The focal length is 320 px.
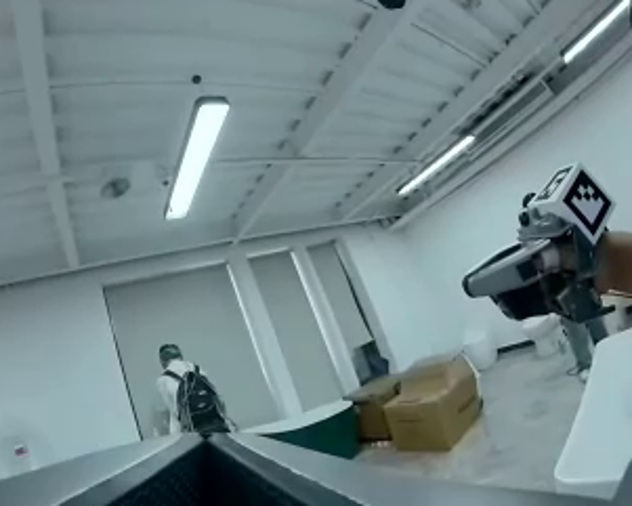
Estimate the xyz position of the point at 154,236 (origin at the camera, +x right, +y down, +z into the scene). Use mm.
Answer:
(-1737, -207, 3129)

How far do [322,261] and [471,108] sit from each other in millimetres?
2740

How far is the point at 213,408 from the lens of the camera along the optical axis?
6.820 feet

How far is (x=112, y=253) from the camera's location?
9.123ft

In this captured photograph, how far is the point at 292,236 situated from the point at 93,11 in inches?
149.11

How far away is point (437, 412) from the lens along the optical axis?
2612mm

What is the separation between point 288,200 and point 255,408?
249.5cm

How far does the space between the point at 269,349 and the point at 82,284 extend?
2.28 metres

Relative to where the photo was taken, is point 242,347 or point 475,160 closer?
point 242,347

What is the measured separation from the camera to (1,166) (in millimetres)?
1305

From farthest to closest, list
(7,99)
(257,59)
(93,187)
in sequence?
(93,187), (257,59), (7,99)

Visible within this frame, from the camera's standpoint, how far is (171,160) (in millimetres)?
2218

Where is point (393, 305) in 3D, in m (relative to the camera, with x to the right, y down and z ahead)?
(1.207, 0.790, 4.993)

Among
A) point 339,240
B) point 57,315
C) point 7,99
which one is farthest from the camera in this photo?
point 339,240

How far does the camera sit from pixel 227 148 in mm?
2444

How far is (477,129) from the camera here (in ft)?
12.61

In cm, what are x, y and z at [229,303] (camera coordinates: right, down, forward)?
(-102.7, 61.6, 371.1)

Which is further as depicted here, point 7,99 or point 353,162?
point 353,162

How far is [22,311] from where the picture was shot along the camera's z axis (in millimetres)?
2154

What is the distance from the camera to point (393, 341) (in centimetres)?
467.6

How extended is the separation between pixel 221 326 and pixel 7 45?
327.0 cm

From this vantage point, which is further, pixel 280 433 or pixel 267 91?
pixel 280 433

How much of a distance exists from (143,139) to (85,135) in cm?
41.0
